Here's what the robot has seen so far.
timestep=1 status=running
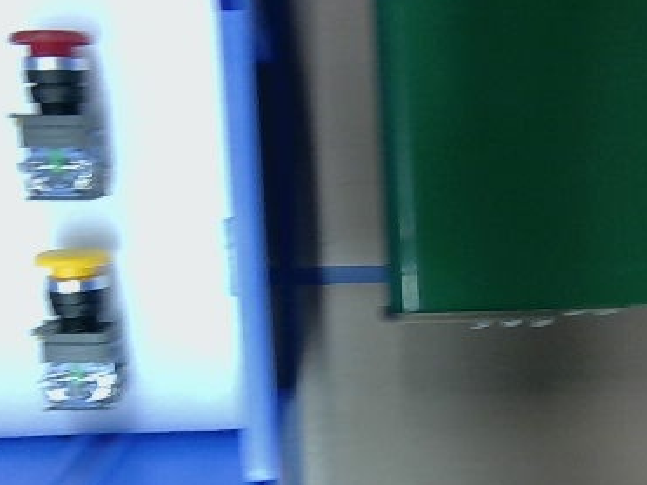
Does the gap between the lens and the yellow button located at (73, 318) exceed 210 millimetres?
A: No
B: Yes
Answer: B
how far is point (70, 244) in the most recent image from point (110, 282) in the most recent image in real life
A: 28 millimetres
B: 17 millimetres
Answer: A
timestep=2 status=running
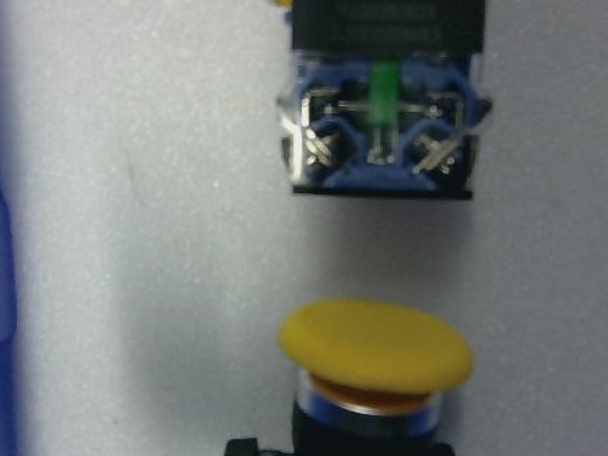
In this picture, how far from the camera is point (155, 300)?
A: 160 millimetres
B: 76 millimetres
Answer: A
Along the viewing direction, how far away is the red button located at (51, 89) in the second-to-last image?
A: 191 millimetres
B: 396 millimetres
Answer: B
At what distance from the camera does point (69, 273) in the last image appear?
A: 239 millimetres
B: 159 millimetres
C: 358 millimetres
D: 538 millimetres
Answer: B
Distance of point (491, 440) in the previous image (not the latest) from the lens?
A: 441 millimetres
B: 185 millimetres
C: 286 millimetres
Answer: A
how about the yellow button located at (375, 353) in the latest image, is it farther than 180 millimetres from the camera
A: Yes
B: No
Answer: B
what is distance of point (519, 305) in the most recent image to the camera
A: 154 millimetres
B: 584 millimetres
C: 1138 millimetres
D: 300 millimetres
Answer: A
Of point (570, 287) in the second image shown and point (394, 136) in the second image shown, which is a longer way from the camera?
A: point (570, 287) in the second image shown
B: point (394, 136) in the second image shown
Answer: A
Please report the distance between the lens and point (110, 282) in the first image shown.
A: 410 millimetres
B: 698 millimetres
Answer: A
